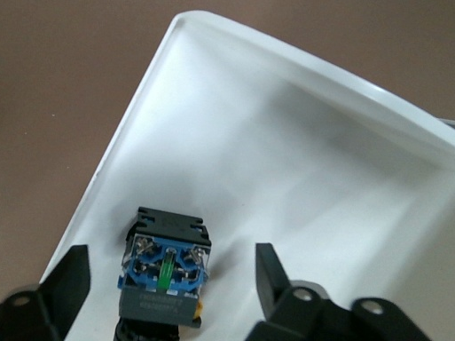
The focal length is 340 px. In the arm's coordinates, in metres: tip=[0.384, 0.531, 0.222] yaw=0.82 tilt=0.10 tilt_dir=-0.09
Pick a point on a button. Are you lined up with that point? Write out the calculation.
Button: at (164, 265)
Where the gripper would land: (172, 254)
Gap right in the picture ≈ -0.004 m
Gap up in the picture ≈ -0.001 m
Picture right, in the arm's axes = (cos(yaw), sin(yaw)) = (cos(0.82), sin(0.82)) = (0.682, 0.731)
Picture up, in the arm's axes = (-sin(yaw), cos(yaw)) = (-0.731, 0.682)
Move = gap right × picture right + gap up × picture up = -0.004 × (0.682, 0.731) + (-0.001) × (-0.731, 0.682) = (-0.002, -0.004) m
Target = tip + move = (0.384, 0.531) + (-0.002, -0.004) = (0.382, 0.527) m
Distance to move = √((-0.002)² + (-0.004)²) = 0.004 m
Lined up (within 0.02 m)? 0.004 < 0.02, so yes
